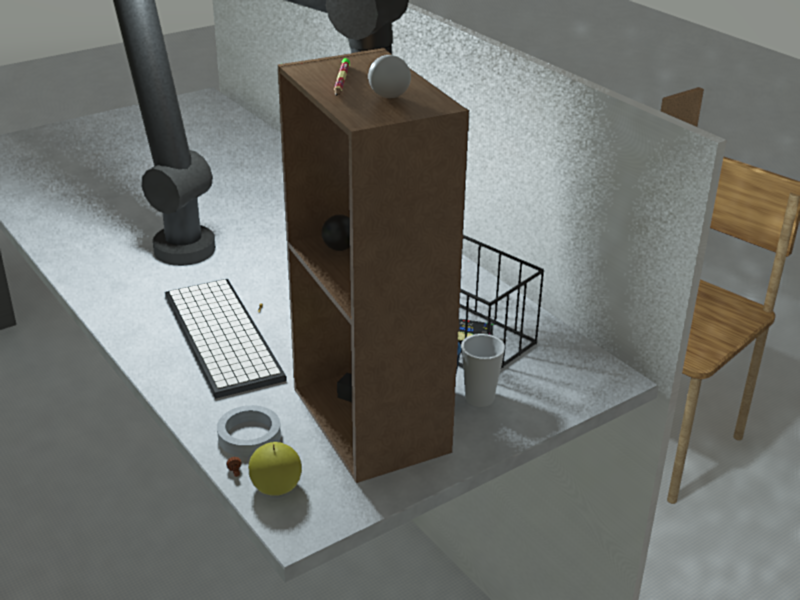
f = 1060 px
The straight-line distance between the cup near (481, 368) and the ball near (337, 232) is 1.1 ft.
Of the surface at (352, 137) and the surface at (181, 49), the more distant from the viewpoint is the surface at (181, 49).
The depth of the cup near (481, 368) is 5.8 ft.
